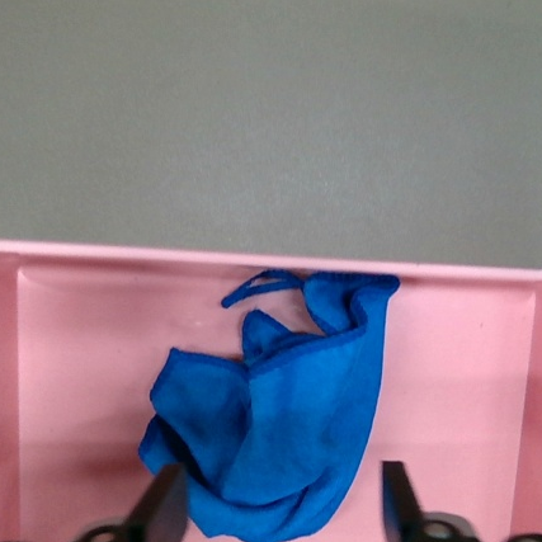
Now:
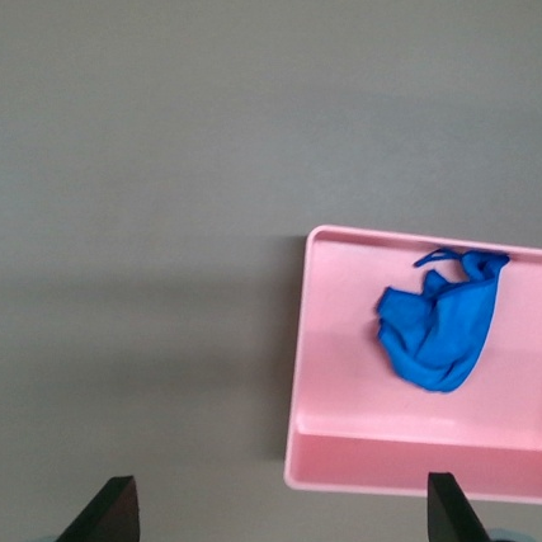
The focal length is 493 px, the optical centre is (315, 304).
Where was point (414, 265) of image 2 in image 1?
[222, 304]
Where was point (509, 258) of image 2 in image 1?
[399, 281]
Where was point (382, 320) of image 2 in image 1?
[156, 419]
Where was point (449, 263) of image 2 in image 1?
[288, 296]
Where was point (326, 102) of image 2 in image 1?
out of view
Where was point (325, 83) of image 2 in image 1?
out of view
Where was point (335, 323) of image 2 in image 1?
[81, 421]
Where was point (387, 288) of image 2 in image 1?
[172, 351]
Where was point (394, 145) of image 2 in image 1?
[163, 74]
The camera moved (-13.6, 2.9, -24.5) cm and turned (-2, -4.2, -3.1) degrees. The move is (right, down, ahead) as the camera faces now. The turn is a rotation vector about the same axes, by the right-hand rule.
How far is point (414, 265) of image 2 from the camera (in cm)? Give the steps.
In image 1: (222, 304)
Lens distortion: small
Corrected for the turn = (222, 304) rotated by (2, 4.2, 3.1) degrees = (260, 283)
Parallax in x = 260 - 414 = -154 px
Pixels from centre = 260 - 315 = -55 px
Depth = (focal length * move right - pixels from centre * move ahead) / parallax = (493 * (-13.6) - (-55) * (-24.5)) / (-154) = (-6704.8 - 1347.5) / (-154) = -8052.3 / (-154) = 52.3 cm
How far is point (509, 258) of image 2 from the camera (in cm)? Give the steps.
In image 1: (399, 281)
Lens distortion: small
Corrected for the turn = (399, 281) rotated by (2, 4.2, 3.1) degrees = (439, 269)
Parallax in x = 439 - 509 = -70 px
Pixels from centre = 439 - 315 = 124 px
Depth = (focal length * move right - pixels from centre * move ahead) / parallax = (493 * (-13.6) - 124 * (-24.5)) / (-70) = (-6704.8 - (-3038)) / (-70) = -3666.8 / (-70) = 52.4 cm
